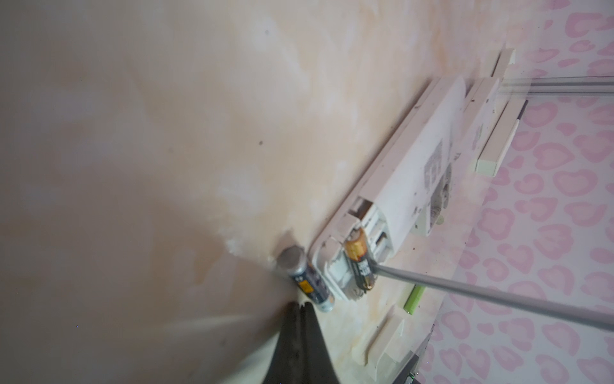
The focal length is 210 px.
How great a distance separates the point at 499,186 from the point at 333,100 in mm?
828

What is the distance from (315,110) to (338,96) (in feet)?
0.04

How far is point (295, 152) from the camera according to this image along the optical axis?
71mm

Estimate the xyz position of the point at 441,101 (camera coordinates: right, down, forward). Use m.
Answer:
(0.075, -0.044, 0.112)

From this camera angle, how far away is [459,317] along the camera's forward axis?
0.66 metres

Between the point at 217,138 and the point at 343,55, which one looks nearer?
the point at 217,138

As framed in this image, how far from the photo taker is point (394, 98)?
10.5 centimetres

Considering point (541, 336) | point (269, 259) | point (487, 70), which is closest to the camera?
point (269, 259)

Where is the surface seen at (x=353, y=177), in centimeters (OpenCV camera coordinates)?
(2.5, -0.6, 9.9)

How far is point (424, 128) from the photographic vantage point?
106mm

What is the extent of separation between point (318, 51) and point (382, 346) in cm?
23.4

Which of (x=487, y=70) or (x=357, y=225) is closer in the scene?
(x=357, y=225)

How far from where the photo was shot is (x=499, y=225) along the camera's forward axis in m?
0.64

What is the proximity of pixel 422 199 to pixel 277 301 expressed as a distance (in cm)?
9.5

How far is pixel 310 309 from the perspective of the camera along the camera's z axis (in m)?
0.09

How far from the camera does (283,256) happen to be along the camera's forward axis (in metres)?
0.08

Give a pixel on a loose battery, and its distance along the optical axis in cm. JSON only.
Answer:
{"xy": [307, 281], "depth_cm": 8.3}

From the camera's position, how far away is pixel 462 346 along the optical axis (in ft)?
2.10

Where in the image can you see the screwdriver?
[498,299]
